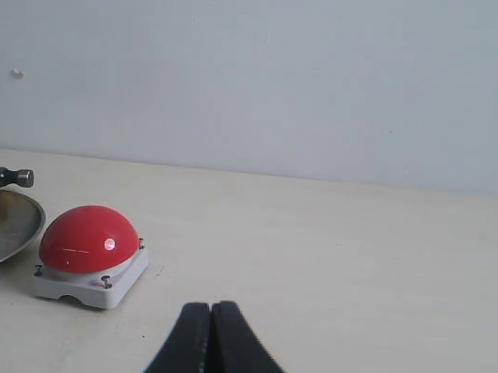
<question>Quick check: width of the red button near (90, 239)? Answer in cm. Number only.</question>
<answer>8.9</answer>
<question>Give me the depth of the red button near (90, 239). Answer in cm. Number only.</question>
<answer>42.3</answer>
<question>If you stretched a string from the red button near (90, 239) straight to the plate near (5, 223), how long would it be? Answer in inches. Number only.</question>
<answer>7.7</answer>
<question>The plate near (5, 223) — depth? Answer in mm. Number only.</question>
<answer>562</answer>
